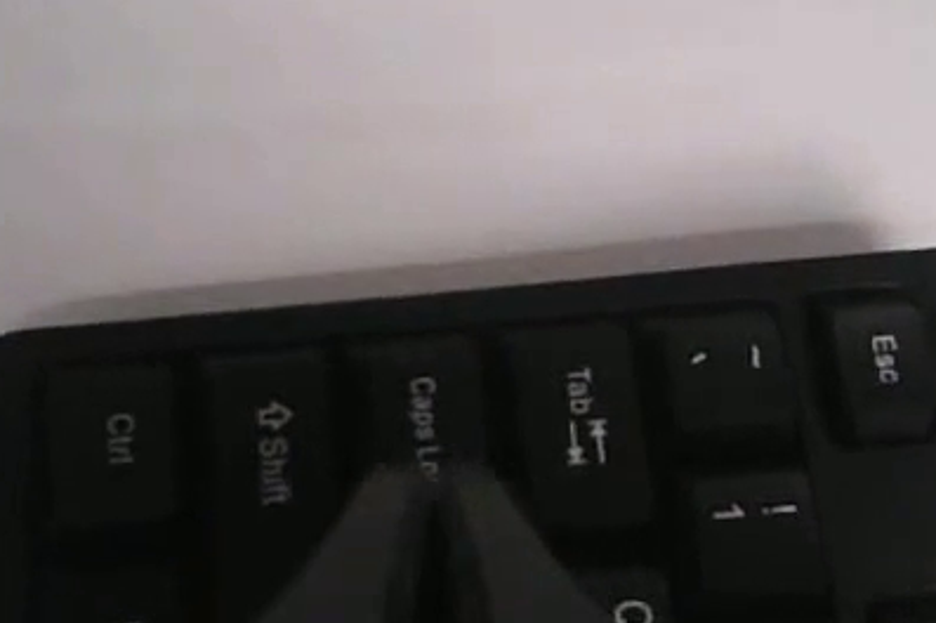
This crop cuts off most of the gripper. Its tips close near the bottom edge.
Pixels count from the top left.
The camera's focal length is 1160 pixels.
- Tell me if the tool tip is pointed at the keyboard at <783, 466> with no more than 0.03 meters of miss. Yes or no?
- No.
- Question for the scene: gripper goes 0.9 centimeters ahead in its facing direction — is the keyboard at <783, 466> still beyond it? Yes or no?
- Yes.
